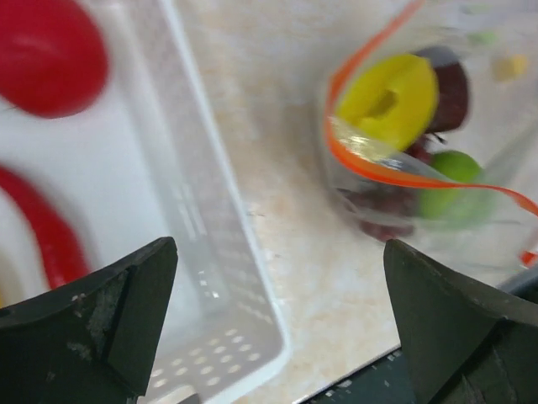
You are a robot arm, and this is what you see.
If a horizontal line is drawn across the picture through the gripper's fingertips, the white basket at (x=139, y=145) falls above it.
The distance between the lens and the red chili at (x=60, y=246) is 9.1 inches.
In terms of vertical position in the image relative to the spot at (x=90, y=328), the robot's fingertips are further up.
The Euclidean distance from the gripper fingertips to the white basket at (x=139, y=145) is 7.0 inches.
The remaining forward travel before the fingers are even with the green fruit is 6.4 inches.
